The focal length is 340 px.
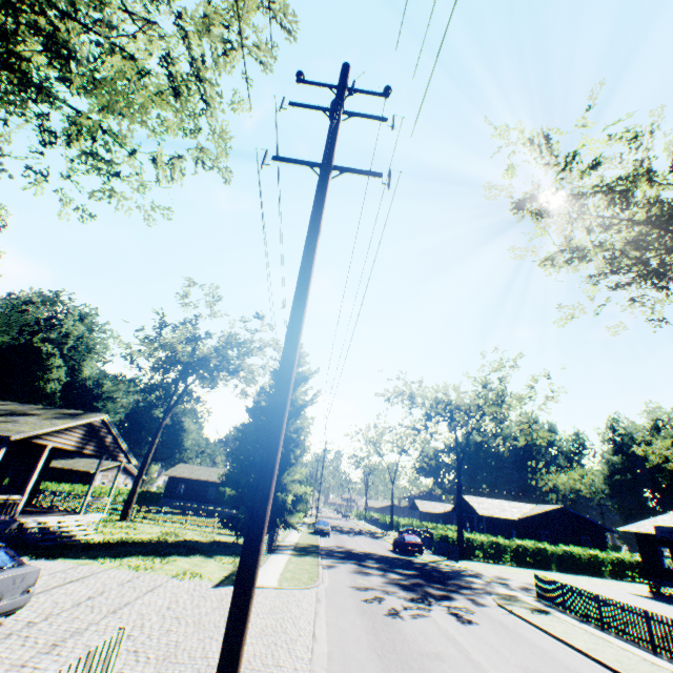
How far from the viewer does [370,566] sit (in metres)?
22.9

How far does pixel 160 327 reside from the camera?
28.4m

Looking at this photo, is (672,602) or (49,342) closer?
(672,602)

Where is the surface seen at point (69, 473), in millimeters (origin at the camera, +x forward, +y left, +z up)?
(49594, 39288, -20225)

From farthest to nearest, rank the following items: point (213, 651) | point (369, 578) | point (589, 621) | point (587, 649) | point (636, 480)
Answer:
point (636, 480) > point (369, 578) > point (589, 621) > point (587, 649) > point (213, 651)

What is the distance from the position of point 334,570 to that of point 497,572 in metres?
16.8

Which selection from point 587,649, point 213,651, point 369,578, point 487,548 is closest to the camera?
point 213,651

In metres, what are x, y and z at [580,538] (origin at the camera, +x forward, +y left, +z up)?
(41.50, -30.15, -24.96)

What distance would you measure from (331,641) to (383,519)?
6628cm

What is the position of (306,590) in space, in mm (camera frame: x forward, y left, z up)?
(14516, 1293, -10955)

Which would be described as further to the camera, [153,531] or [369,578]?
[153,531]

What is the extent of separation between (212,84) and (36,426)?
17.3 m

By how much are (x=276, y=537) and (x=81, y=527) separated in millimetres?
13040

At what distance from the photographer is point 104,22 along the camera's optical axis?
333 inches

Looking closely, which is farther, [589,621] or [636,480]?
[636,480]

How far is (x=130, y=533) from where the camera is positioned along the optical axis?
23.1 meters

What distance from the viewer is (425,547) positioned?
128 ft

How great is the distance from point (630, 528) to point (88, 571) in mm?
41166

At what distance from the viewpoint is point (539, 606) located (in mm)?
17078

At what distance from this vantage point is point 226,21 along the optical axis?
9969 mm

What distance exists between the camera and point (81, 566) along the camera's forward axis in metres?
13.8

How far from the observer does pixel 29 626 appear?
8.15 meters

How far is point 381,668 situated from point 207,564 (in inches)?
481
